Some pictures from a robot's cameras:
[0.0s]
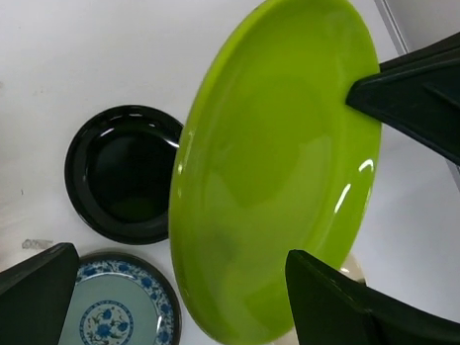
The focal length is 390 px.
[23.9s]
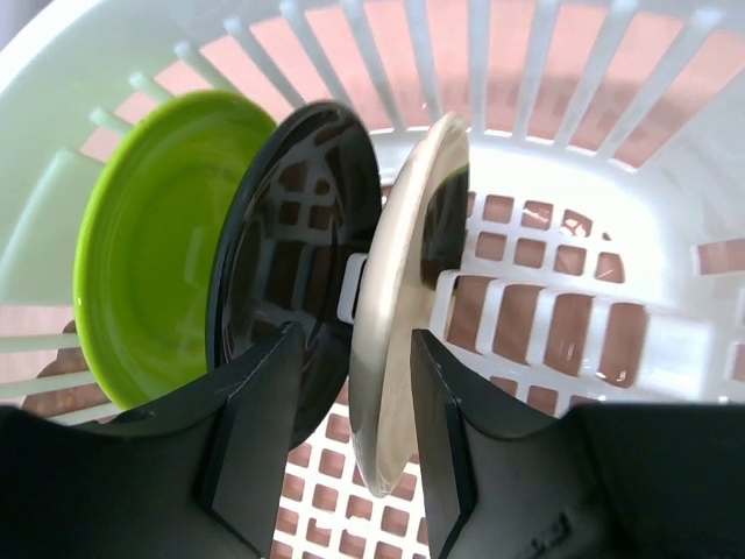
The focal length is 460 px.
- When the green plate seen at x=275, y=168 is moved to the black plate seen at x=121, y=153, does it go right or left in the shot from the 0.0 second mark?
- Left
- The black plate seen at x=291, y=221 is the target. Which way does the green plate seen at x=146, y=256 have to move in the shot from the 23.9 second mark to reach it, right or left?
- Right
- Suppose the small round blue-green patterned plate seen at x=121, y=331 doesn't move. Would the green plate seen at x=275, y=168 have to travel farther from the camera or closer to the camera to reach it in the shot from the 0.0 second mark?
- Farther
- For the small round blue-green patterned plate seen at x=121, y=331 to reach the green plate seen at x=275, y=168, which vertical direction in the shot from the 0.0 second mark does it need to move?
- Up
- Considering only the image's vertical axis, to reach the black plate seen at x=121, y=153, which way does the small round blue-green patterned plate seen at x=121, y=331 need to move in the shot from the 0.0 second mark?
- Up
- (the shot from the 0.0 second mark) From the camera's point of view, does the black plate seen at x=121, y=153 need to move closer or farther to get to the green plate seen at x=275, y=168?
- Closer
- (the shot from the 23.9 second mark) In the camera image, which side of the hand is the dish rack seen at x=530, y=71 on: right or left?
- Right
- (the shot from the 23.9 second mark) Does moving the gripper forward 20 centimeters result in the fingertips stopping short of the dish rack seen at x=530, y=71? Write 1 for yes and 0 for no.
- 0
